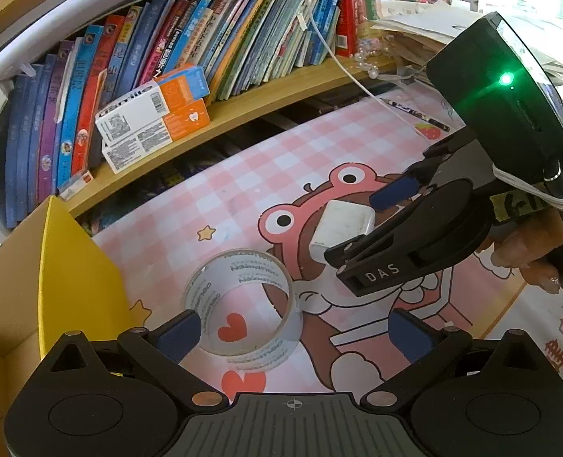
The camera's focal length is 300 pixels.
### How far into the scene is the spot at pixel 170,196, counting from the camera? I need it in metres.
Depth: 0.349 m.

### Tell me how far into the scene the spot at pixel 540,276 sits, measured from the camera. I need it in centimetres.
Depth: 11.2 cm.

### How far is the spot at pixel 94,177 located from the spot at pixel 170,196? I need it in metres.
Roughly 0.129 m.

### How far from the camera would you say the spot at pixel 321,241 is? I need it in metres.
Roughly 0.231 m.

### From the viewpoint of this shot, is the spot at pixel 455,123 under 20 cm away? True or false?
false

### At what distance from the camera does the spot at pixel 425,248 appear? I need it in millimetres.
Somewhere near 115 mm.

